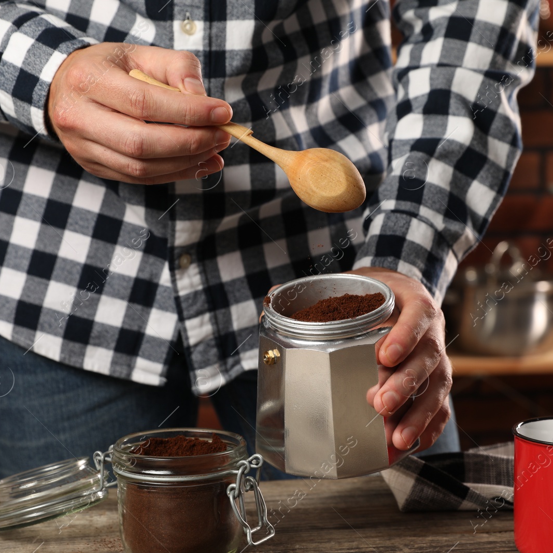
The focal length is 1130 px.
direct distance the metal clasp on jar seen at (260, 500)–the shirt cuff seen at (34, 70):
340 millimeters
approx. length of the metal clasp on jar seen at (260, 500):
54 millimeters
